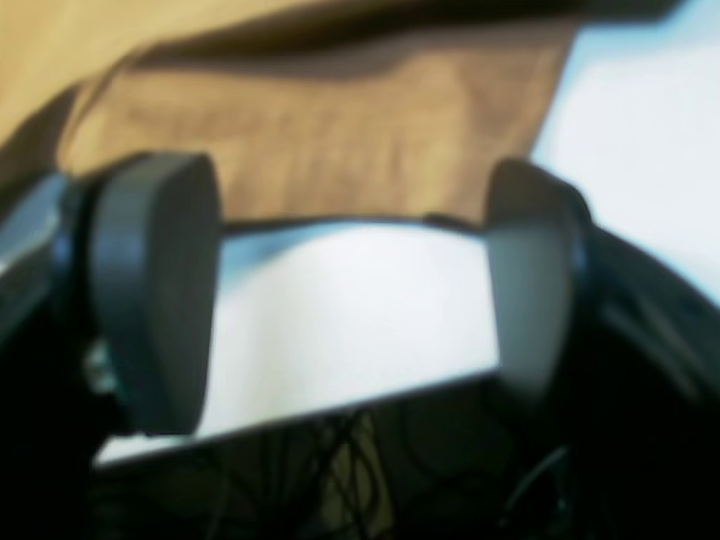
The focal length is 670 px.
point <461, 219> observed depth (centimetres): 14
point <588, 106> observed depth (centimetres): 14
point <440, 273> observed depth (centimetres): 15
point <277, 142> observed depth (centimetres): 17
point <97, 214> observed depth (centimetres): 8
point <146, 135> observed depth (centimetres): 18
